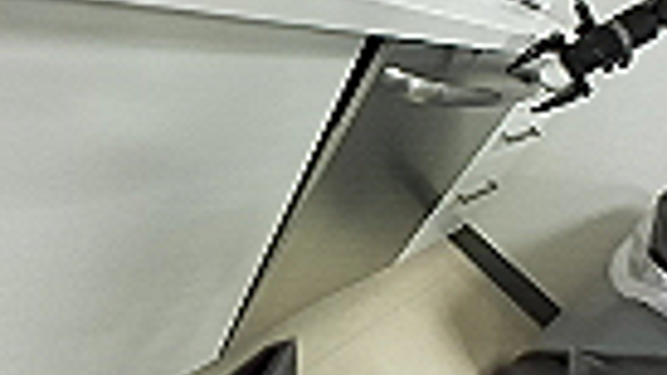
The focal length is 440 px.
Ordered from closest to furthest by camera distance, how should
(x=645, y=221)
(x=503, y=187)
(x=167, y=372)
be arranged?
(x=167, y=372) → (x=645, y=221) → (x=503, y=187)

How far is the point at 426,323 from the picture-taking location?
139.1 centimetres

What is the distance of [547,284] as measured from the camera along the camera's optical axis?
1570mm

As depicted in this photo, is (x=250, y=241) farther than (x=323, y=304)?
No

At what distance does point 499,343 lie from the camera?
1443mm

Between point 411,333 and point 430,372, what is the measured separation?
125 millimetres

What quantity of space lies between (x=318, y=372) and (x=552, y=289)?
3.091 feet

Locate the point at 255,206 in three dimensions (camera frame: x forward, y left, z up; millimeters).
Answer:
(631, 109, -27)

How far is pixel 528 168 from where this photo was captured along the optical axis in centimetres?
153.7

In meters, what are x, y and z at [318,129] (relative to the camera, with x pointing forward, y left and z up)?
(0.580, 0.019, 0.077)

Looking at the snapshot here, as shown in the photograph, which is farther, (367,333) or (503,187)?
(503,187)

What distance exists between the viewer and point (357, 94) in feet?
1.856

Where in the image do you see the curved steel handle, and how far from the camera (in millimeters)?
(450, 90), 620 millimeters

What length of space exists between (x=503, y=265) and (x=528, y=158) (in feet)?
1.386

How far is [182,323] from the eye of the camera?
0.755 meters

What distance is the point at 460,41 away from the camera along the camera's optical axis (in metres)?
0.606

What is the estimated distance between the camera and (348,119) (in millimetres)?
593

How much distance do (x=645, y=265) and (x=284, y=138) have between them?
2.568 feet
